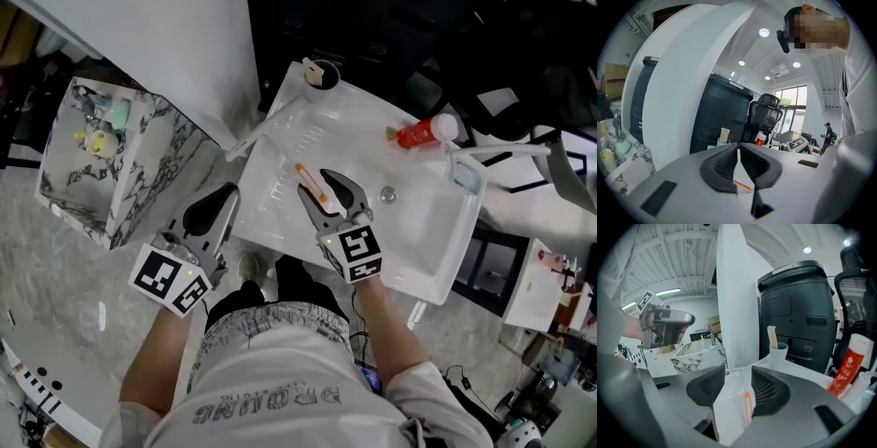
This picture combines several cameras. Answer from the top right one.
Let me check the distance from the surface at (695, 135) to the surface at (702, 76).
Answer: 45.0 cm
Could you tell me how far apart the surface at (755, 70) and the surface at (795, 125) really are?
Answer: 575.8 cm
What distance is the surface at (788, 75) from the camera at?
Answer: 418.7 cm
